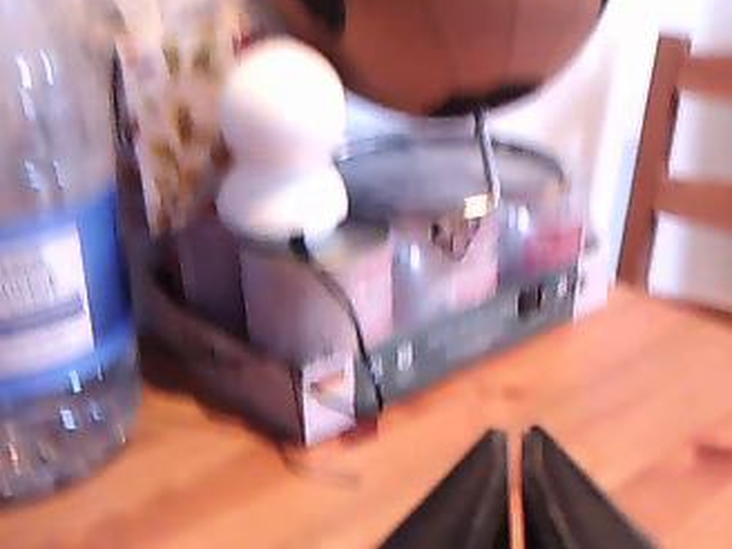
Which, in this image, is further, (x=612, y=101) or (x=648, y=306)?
(x=612, y=101)

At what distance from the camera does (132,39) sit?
636mm

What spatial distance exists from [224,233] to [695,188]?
0.581m

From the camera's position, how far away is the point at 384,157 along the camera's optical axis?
80.0 cm

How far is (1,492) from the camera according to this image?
2.035ft

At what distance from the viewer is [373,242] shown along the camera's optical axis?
65.8 centimetres

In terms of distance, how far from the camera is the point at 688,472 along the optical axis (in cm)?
62.2

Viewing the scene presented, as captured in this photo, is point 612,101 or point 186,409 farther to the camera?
point 612,101

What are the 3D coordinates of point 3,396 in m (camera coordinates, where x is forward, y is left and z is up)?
(0.589, 0.197, -0.067)

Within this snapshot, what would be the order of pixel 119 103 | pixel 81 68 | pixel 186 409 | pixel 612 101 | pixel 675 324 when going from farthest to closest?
pixel 612 101
pixel 675 324
pixel 186 409
pixel 119 103
pixel 81 68

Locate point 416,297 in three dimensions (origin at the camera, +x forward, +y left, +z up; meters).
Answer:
(0.685, -0.034, -0.016)

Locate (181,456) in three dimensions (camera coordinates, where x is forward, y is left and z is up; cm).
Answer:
(66.5, 11.5, -11.6)

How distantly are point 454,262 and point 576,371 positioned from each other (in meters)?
0.133

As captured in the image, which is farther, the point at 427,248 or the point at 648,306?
the point at 648,306

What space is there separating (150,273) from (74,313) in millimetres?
175

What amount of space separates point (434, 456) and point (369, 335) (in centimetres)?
8.9

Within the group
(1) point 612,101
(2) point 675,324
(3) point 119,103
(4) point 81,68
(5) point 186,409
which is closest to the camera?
(4) point 81,68

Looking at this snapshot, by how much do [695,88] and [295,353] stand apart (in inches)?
23.47

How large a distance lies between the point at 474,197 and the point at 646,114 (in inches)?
16.79

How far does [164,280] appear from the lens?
0.766 m

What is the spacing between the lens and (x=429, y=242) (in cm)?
67.6

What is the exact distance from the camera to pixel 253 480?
0.637 m

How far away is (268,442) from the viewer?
0.675 meters
